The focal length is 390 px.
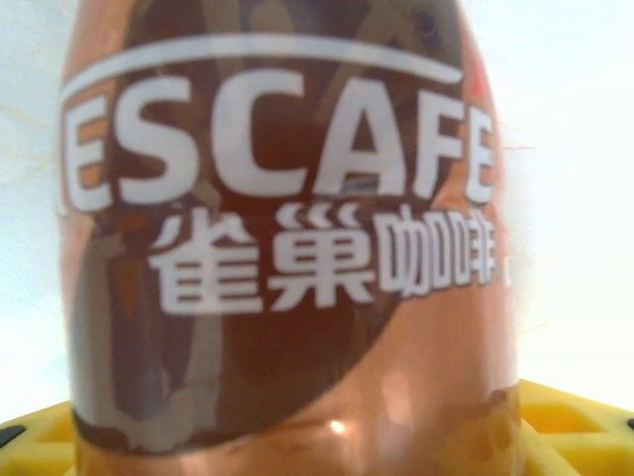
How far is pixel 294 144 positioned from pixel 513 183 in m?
0.05

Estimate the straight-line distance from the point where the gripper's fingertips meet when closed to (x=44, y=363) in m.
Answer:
0.07

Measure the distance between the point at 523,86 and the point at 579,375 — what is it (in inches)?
2.70

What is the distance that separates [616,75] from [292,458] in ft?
0.32

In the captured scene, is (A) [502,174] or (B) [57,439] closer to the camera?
(B) [57,439]

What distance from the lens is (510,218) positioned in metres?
0.09

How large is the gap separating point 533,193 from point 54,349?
11.7 cm

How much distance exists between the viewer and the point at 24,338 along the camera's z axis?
0.09m

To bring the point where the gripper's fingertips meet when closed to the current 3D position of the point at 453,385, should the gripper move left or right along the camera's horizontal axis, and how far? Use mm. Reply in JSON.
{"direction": "right", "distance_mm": 19}

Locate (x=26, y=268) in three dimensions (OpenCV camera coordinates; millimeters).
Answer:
(-68, 7, 90)

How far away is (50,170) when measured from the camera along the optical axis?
0.282 feet

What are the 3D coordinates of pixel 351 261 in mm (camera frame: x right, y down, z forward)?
(5, 3, 56)

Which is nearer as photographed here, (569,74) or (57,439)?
(57,439)

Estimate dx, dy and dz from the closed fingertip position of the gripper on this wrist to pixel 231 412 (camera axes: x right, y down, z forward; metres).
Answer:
(-0.012, -0.013, -0.045)

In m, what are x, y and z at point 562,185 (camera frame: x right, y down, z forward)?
(0.054, -0.011, 0.086)

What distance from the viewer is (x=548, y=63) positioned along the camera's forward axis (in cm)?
8.2

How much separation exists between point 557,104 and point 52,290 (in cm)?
12.1

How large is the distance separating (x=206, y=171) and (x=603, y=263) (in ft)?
0.29

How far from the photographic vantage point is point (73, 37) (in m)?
0.08

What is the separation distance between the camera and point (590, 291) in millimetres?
89

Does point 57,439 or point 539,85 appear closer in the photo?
point 57,439

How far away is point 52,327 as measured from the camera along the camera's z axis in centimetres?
9.2

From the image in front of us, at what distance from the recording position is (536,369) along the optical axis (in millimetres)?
92

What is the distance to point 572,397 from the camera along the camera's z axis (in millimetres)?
71
